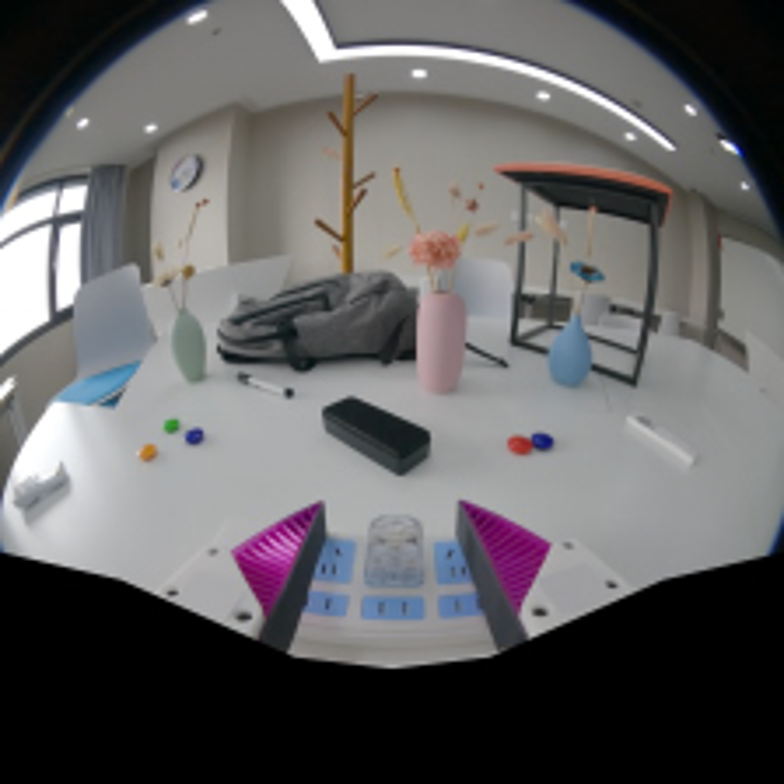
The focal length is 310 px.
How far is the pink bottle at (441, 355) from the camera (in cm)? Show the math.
Physical size ≈ 14.6 cm
Opposite edges: (441, 295), (441, 390)
Size in pixels = 390 - 295 = 95 px
Depth = focal length × physical size / size in pixels = 310 × 14.6 / 95 = 47.6 cm
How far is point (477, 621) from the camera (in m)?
0.133
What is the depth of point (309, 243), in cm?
241.8
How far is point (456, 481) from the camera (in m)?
0.297
